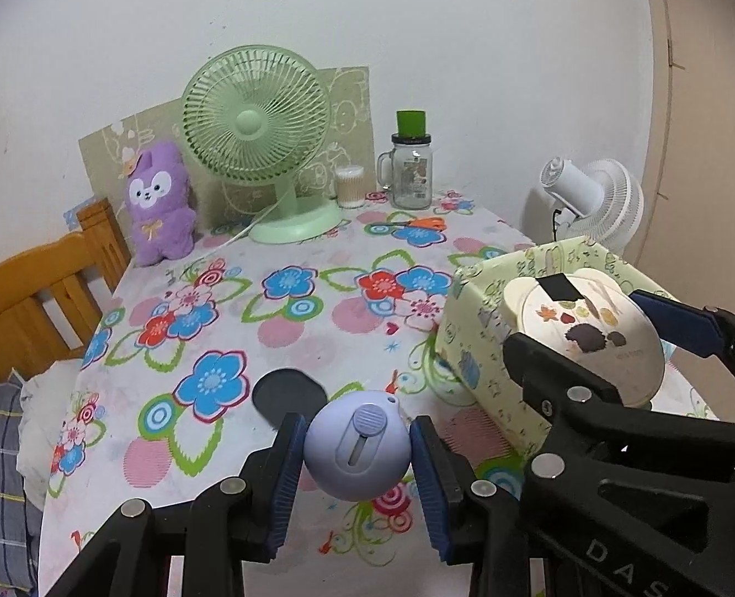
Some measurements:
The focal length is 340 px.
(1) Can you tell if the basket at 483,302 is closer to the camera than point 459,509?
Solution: No
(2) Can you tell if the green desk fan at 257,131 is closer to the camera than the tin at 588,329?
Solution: No
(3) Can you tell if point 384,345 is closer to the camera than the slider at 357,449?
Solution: No
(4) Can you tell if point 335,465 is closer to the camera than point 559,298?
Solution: Yes
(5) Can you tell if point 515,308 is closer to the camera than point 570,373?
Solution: No
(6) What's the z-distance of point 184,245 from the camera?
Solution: I'd estimate 0.541 meters.
